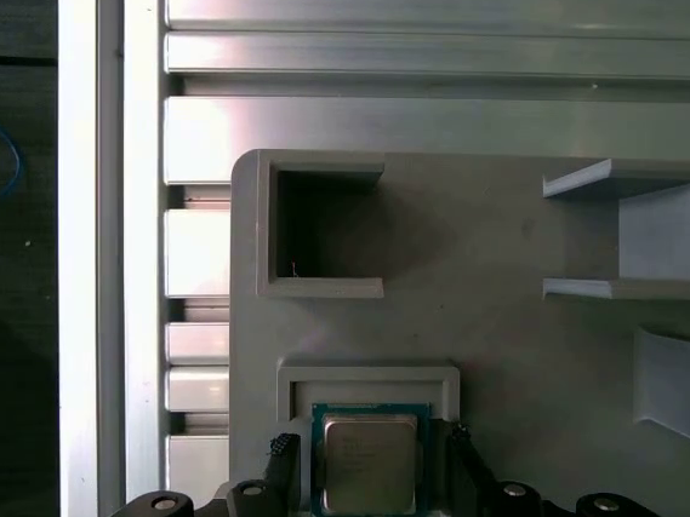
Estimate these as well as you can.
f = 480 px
Looking at this photo, what's the depth of the cpu at (370,464), in inches? 5.9
Checking: how far is the spot at pixel (445,204) from my camera right now, in inches? 6.5
Q: distance between the cpu at (370,464) and the grey fixture block at (503,316), in inches? 2.6
The grey fixture block at (503,316) is how far from the camera, in inches? 6.5
What distance is the spot at pixel (172,283) from the camera at, in inches? 6.7
What's the distance from my viewpoint to the spot at pixel (490,138), in inches? 6.8
Distance of the spot at pixel (80,46) from the lens, in inches? 6.6
distance from camera to the spot at pixel (445,179), in inches? 6.5
